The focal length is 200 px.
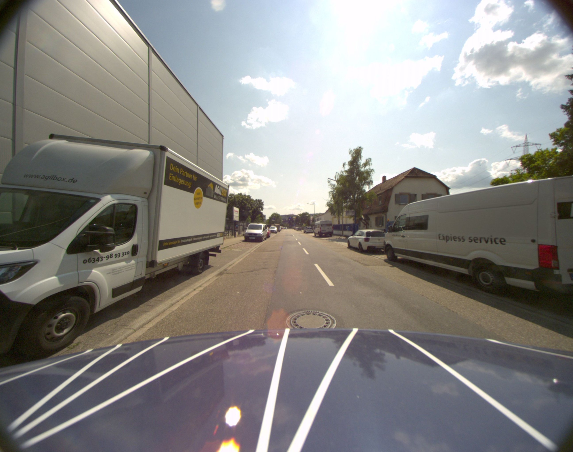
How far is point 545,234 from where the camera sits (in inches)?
145

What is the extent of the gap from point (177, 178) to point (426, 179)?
100ft

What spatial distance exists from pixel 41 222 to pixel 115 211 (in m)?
1.83

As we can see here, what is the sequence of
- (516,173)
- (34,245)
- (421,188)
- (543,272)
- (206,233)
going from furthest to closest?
(421,188), (516,173), (206,233), (543,272), (34,245)

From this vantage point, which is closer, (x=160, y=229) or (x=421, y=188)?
(x=160, y=229)

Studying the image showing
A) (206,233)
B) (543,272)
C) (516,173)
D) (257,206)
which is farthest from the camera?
(257,206)

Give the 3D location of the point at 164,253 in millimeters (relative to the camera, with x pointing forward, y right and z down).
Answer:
(4275, -2610, 539)

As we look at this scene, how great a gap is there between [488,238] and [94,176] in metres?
7.94

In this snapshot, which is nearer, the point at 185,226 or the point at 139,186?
the point at 139,186

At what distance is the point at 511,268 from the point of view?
4.20 meters

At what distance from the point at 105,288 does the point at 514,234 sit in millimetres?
7601

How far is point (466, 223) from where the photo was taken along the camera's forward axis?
17.3ft

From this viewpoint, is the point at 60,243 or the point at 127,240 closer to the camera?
the point at 60,243

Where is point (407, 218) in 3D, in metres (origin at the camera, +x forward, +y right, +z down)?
(7.87, 4.67, -0.37)

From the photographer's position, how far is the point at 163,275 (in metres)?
5.07

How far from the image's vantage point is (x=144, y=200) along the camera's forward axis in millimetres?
3821

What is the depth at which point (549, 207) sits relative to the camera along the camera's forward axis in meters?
3.67

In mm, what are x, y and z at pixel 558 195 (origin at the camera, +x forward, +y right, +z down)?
(3646, 4913, -595)

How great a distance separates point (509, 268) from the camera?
13.9ft

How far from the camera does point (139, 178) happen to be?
11.8 ft

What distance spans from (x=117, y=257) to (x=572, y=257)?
7.78 m

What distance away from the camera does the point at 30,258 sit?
227 centimetres

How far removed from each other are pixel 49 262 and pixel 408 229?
30.3ft
